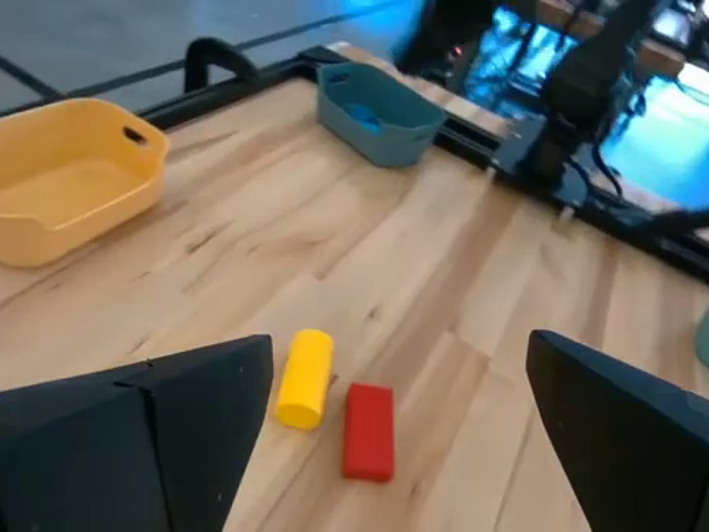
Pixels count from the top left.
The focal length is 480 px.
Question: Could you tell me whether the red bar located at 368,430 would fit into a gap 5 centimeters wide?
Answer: yes

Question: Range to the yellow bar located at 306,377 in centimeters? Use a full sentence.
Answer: Along the camera's viewing axis, the yellow bar located at 306,377 is 31.0 centimeters out.

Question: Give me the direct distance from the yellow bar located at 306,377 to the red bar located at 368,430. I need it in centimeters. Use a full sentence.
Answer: The actual distance between the yellow bar located at 306,377 and the red bar located at 368,430 is close to 5.2 centimeters.

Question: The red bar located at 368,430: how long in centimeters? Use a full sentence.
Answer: The overall length of the red bar located at 368,430 works out to 6.1 centimeters.

